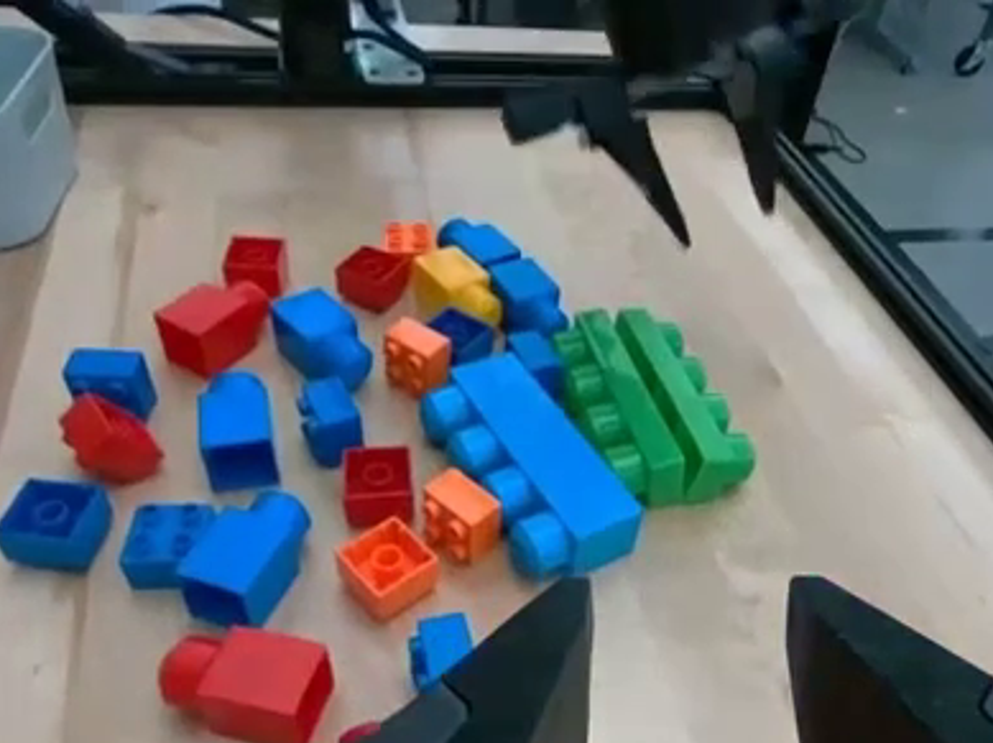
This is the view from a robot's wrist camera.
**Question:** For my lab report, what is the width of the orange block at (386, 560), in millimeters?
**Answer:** Around 36 mm across.

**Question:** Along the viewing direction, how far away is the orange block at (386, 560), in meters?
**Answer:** Somewhere near 0.368 m.

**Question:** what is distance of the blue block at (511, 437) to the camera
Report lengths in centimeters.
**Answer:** Approximately 40.7 cm.

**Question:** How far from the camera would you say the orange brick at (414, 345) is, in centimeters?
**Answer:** Close to 44.1 cm.

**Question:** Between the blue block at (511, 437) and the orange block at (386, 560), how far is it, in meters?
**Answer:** About 0.085 m.

